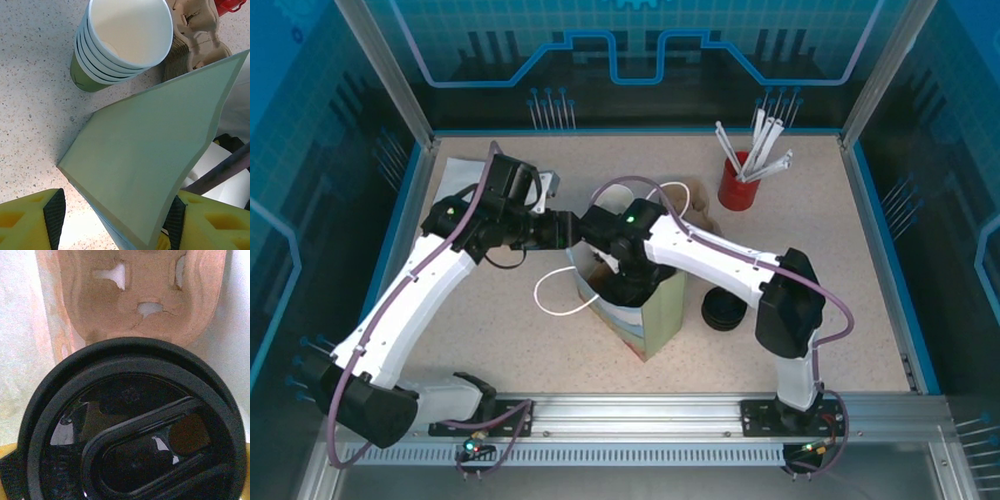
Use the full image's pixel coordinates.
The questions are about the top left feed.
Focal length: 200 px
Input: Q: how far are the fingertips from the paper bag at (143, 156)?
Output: About 3.2 cm.
